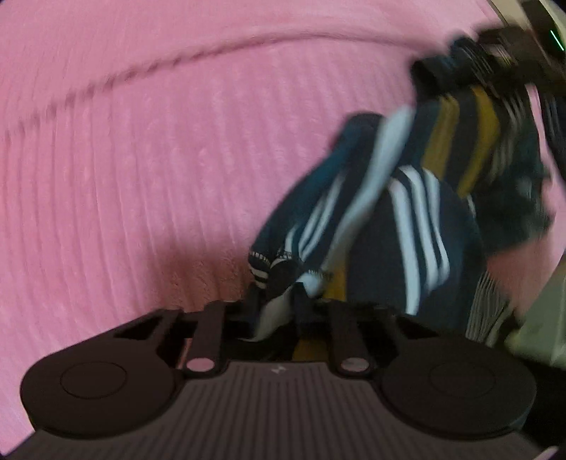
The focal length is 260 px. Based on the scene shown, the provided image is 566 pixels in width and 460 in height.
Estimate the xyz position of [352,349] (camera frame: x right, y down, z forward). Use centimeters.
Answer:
(1.9, 3.2, 6.8)

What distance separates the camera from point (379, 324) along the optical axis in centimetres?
8.1

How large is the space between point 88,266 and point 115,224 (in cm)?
2.7

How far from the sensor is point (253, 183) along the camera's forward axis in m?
0.135

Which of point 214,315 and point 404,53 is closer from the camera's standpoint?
point 214,315

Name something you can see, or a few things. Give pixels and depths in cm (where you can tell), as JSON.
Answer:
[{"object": "pink bedspread", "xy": [142, 159], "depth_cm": 11.9}, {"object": "striped garment", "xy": [407, 212]}]

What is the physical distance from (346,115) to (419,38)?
0.167 meters

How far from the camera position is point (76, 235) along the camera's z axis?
10.6cm

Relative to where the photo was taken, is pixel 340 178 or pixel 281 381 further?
pixel 340 178

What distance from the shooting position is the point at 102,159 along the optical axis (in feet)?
0.369

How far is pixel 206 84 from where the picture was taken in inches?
5.18

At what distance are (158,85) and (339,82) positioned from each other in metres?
0.118

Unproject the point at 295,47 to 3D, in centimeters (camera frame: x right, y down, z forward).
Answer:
(0.7, -13.1, 14.9)

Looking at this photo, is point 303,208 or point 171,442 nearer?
point 171,442

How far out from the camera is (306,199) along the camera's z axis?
5.41 inches

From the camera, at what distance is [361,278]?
0.135 m

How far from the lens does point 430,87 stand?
185 mm

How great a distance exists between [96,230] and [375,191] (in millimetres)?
154
